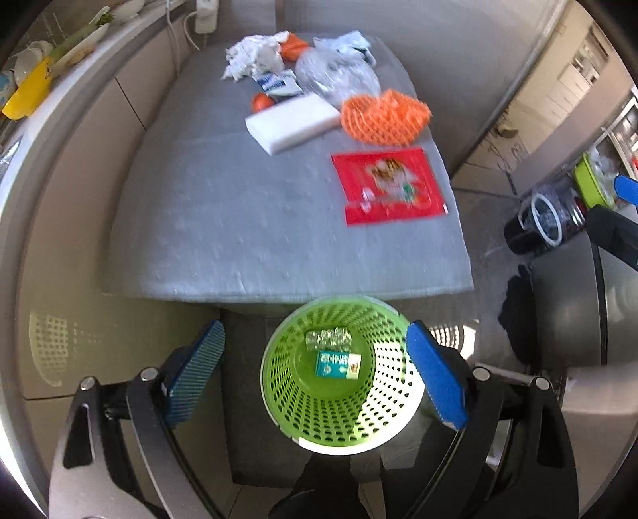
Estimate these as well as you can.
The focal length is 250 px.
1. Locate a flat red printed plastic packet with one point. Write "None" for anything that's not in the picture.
(388, 185)
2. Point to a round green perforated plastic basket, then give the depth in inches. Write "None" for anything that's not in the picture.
(279, 393), 15 inches
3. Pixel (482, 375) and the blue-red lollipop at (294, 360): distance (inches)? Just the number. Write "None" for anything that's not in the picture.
None
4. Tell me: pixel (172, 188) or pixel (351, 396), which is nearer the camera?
pixel (172, 188)
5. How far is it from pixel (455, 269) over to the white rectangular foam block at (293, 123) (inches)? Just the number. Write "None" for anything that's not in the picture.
9
